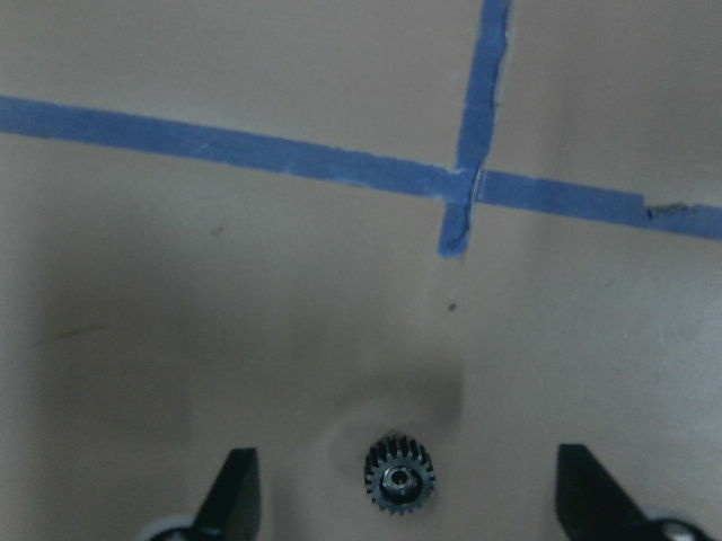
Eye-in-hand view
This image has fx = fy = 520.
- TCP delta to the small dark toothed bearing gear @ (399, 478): Left: 1mm, down: 9mm and forward: 5mm.
